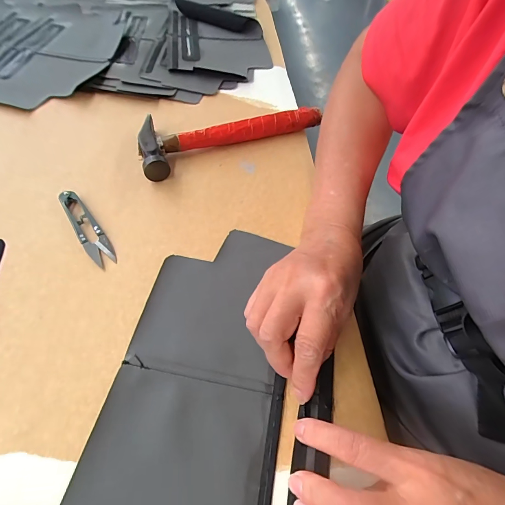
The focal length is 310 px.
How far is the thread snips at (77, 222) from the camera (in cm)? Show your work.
Endpoints: (59, 194), (104, 267)
True size ≈ 8.6 cm
Size in the image = √((104 - 59)² + (267 - 194)²) = 86 px
Distance from the camera = focal length · true size / size in the image = 310 · 8.6 / 86 = 31.0 cm
